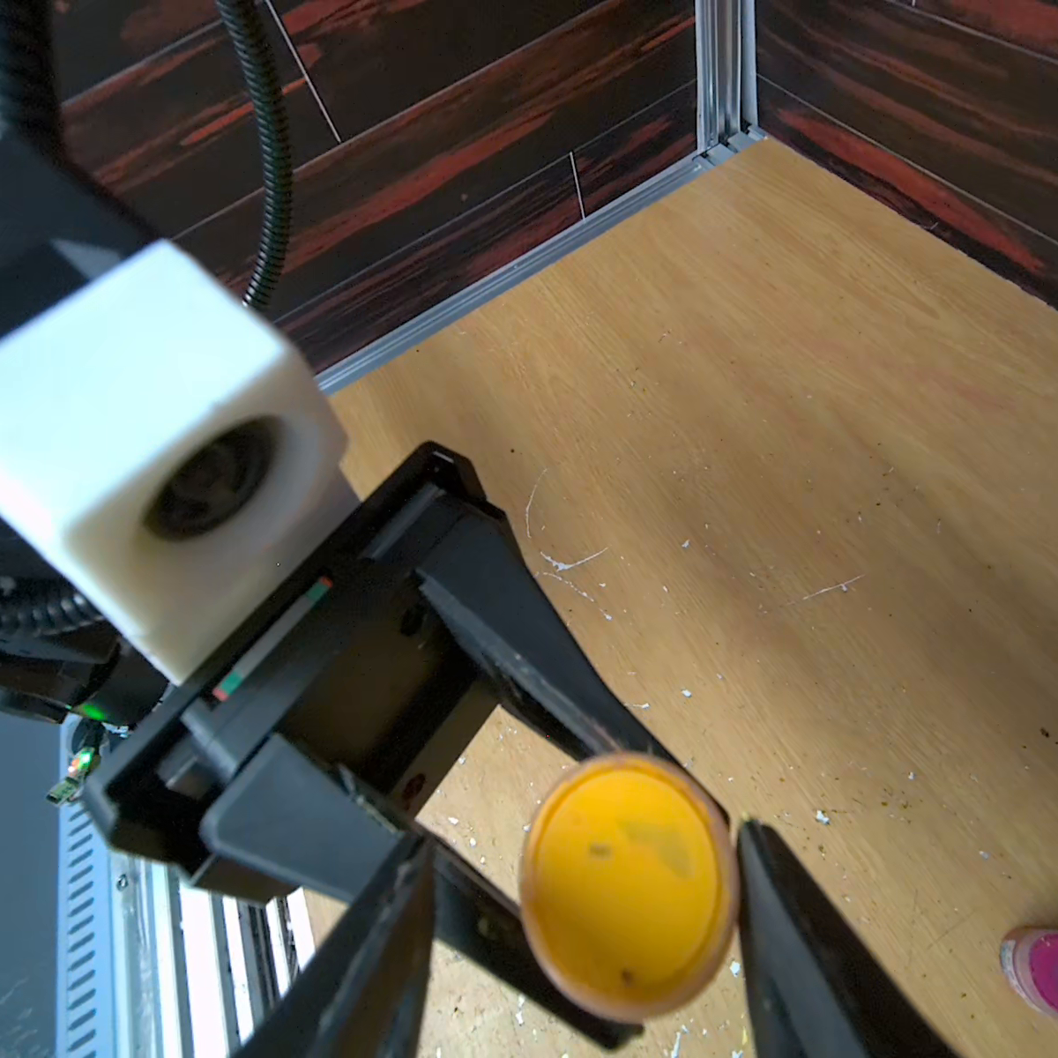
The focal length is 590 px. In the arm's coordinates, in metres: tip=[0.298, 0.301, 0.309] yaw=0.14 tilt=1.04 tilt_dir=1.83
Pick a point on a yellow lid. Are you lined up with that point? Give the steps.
Yellow lid: at (629, 880)
Where the gripper would land if lowered straight down: (573, 861)
Error right in the image ≈ 0.009 m
Error up in the image ≈ -0.002 m
Image right, in the arm's axes = (cos(yaw), sin(yaw)) = (cos(0.14), sin(0.14)) = (0.990, 0.140)
Image up, in the arm's axes = (-sin(yaw), cos(yaw)) = (-0.140, 0.990)
Move = error right * image right + error up * image up = 0.009 * (0.990, 0.140) + (-0.002) * (-0.140, 0.990) = (0.009, -0.001) m
New position = tip + move = (0.298, 0.301) + (0.009, -0.001) = (0.307, 0.300) m
Distance to move = sqrt(0.009^2 + (-0.001)^2) = 0.009 m
Lined up (within 0.02 m)? 0.009 < 0.02, so yes
